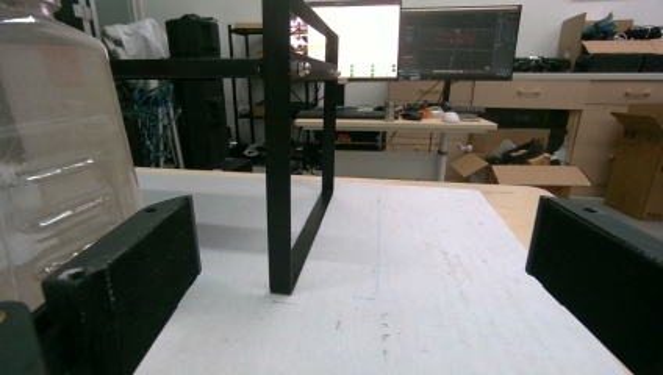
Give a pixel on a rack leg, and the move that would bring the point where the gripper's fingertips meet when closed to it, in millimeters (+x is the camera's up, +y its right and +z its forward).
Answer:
(280, 155), offset (24, -37, 81)

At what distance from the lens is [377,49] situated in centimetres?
159.3

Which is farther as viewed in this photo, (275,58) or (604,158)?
(604,158)

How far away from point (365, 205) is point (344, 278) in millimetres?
147

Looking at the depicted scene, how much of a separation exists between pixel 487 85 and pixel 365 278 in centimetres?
239.2

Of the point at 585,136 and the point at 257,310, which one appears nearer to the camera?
the point at 257,310

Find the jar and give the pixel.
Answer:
[55, 139]

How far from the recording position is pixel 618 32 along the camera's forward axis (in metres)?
2.43

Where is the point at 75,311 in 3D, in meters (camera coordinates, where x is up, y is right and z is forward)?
(-0.019, -0.039, 0.051)

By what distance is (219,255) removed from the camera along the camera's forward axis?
274mm

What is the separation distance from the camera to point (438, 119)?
1.43 m

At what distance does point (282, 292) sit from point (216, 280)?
2.07 inches

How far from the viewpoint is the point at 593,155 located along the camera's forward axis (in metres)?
2.27

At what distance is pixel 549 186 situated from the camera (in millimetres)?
1835

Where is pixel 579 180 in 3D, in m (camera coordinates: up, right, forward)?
(0.036, 1.390, 1.887)

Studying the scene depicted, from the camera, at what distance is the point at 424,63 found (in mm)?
1624

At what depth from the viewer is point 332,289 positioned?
9.10 inches

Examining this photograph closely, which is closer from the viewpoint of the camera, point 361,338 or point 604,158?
point 361,338

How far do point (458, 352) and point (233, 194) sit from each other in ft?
1.01
